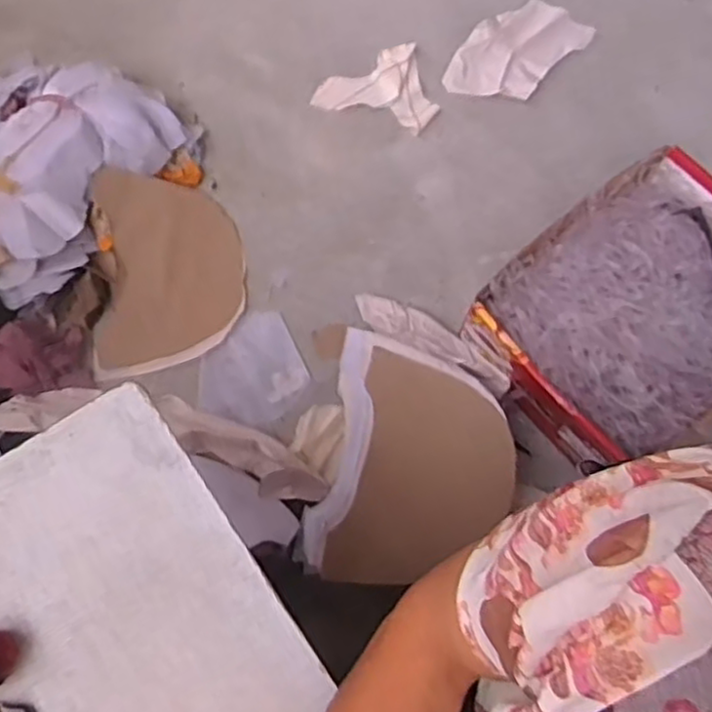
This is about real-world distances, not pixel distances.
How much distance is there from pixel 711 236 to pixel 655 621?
2.687 ft

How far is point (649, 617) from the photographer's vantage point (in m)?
0.23

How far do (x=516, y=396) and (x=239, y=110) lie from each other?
1.991 feet

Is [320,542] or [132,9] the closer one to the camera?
[320,542]

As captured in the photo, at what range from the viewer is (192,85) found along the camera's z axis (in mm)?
1108

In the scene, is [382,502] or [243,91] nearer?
[382,502]

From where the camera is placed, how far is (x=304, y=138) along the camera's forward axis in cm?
110.4

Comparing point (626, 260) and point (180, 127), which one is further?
point (180, 127)

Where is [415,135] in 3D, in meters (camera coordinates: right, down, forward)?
(0.091, -0.342, 1.105)

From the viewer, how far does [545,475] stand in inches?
37.04

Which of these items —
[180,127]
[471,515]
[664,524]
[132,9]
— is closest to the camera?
[664,524]

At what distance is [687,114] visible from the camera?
113.8 centimetres

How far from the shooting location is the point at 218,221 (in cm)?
102.8

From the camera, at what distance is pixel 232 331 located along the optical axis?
3.224 feet

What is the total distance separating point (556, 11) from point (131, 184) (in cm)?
74.4

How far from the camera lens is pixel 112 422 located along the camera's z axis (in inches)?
20.04

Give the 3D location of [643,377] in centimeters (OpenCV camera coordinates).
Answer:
(34.5, 2.6, 85.8)

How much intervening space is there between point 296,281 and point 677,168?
0.54 metres

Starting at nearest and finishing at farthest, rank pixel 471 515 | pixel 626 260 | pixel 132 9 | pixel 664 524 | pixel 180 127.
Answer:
pixel 664 524, pixel 471 515, pixel 626 260, pixel 180 127, pixel 132 9

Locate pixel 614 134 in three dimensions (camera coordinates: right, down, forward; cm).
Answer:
(41.0, -35.1, 113.1)

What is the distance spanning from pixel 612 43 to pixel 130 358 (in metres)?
0.90

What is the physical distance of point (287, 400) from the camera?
953mm

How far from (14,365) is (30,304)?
8.8cm
